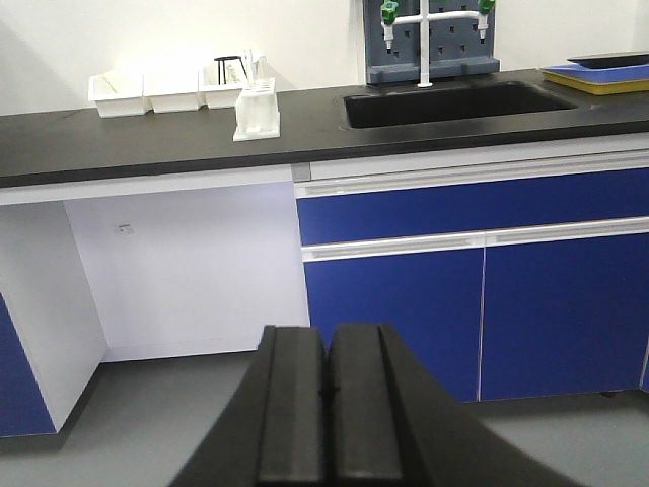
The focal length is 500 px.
range to the spot at <583, 364>: 1.212 metres
the spot at <532, 126> camera range: 1.000 metres
line length the spot at <583, 364> to the spot at <194, 295>: 1.057 metres
